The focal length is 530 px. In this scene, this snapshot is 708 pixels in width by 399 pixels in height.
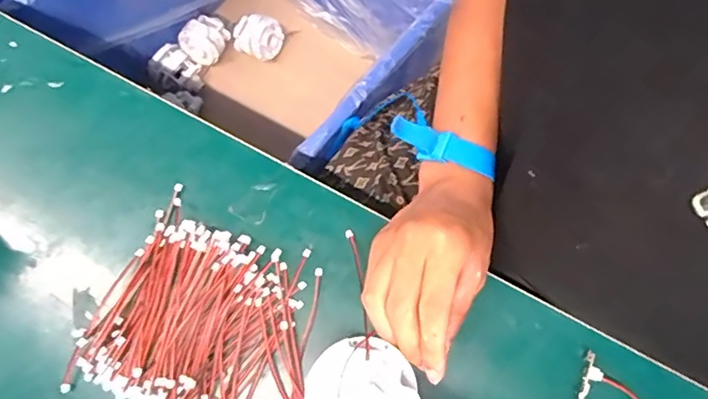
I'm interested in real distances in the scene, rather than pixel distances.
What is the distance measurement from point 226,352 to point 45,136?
22.5 centimetres

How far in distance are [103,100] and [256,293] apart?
0.651 feet

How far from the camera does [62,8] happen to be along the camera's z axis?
2.271ft

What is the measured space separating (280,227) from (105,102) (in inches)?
6.78

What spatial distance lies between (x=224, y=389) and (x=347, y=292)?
0.11m

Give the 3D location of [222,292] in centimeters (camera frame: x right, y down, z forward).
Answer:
(-9.1, 6.4, 37.4)

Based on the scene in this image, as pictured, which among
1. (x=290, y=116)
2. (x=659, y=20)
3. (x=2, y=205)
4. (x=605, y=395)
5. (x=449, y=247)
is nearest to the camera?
(x=659, y=20)

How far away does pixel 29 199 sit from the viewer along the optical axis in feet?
1.35

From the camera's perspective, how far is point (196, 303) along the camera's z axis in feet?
1.21

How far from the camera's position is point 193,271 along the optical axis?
1.215ft

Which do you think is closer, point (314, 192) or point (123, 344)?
point (123, 344)

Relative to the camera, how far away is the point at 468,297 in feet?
1.12

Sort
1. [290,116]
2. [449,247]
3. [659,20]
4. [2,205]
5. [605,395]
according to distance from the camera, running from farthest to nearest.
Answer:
[290,116], [2,205], [605,395], [449,247], [659,20]

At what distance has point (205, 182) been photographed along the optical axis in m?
0.41

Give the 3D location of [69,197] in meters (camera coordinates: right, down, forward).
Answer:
(-0.215, -0.001, 0.413)

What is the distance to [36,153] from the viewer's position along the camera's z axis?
0.42 meters

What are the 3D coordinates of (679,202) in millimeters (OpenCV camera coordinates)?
(135, 1, 212)

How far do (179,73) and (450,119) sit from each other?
0.63 m

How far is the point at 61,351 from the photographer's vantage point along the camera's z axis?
0.39 meters

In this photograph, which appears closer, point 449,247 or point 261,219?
point 449,247

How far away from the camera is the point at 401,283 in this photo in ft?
1.07

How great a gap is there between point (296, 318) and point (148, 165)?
16.4 cm
